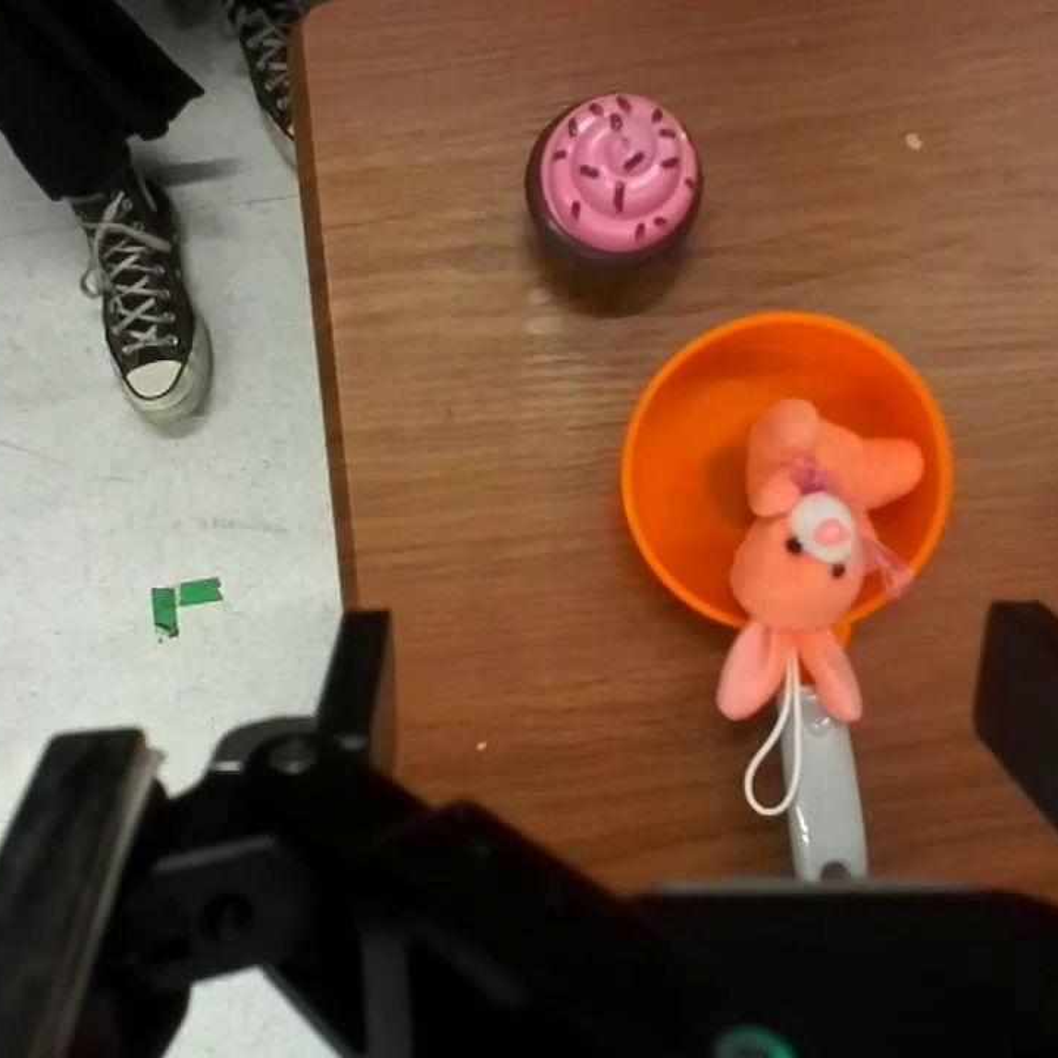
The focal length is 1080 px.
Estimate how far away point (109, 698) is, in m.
1.089
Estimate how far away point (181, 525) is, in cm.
110.3
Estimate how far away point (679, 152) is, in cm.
29.3
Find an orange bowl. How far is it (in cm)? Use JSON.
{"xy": [769, 357], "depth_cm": 31.6}
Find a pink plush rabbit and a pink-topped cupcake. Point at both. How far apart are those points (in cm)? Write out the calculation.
Pink plush rabbit: at (828, 475), depth ≈ 29.0 cm
Pink-topped cupcake: at (612, 178), depth ≈ 28.9 cm
Offset across the image ≈ 9.9 cm
Depth offset = 29.0 − 28.9 = 0.1 cm
Total distance = √(offset across the image² + depth offset²) = √(9.9² + 0.1²) = 9.9 cm
